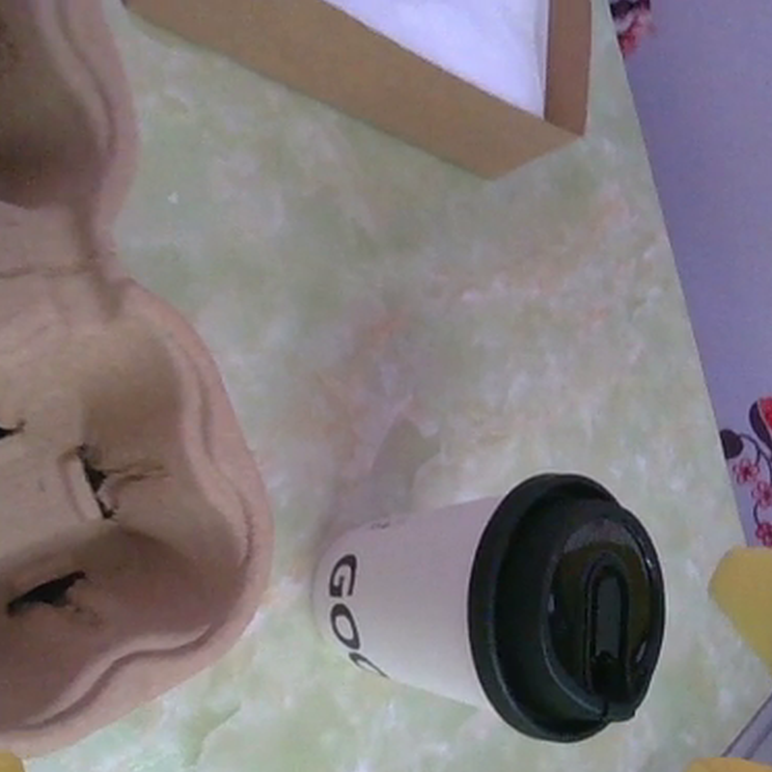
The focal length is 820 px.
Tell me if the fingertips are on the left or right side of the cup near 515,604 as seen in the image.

Left.

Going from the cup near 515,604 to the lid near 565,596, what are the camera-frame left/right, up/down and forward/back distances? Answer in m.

0.016 m to the right, then 0.002 m up, then 0.003 m forward.

